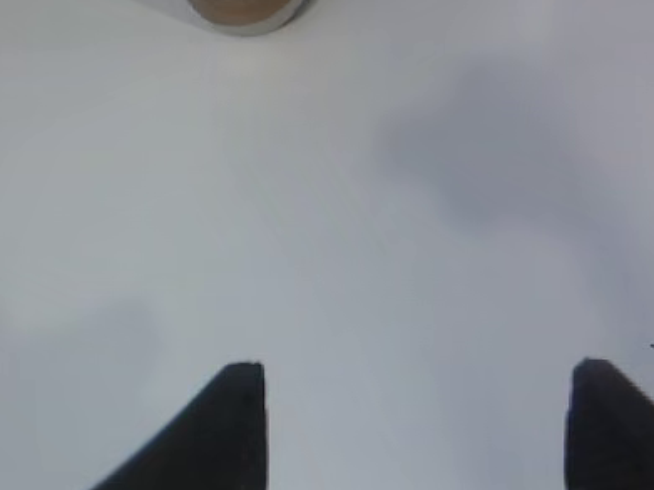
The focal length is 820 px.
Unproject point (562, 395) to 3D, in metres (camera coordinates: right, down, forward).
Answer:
(0.090, 0.058, 0.313)

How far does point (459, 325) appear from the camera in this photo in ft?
1.05

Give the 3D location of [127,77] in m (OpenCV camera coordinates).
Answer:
(-0.081, -0.069, 0.343)

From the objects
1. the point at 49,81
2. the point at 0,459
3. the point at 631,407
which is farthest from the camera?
the point at 49,81

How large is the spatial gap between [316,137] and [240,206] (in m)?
0.04

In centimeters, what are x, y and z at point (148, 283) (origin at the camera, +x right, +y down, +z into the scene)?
(-6.9, 1.5, 32.8)

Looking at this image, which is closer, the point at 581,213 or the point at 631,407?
the point at 631,407

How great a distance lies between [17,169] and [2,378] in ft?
0.27

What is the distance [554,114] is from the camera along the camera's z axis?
33.2cm

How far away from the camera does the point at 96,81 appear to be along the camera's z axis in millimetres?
344

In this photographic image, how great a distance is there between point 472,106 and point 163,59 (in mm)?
129

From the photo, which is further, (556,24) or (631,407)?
(556,24)

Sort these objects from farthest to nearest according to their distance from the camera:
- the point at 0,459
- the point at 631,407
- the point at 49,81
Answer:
the point at 49,81
the point at 0,459
the point at 631,407

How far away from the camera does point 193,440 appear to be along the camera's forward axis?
96mm

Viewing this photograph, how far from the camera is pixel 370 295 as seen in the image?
323 millimetres

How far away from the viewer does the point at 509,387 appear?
0.31 metres

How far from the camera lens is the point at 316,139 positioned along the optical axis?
0.34 metres

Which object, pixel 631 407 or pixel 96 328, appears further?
pixel 96 328

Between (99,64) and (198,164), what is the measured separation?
0.06m

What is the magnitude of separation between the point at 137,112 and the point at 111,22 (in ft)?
0.14

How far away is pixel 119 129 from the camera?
33.9 cm

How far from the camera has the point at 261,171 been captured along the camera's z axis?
33.4 centimetres

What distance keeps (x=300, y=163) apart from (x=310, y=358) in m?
0.08
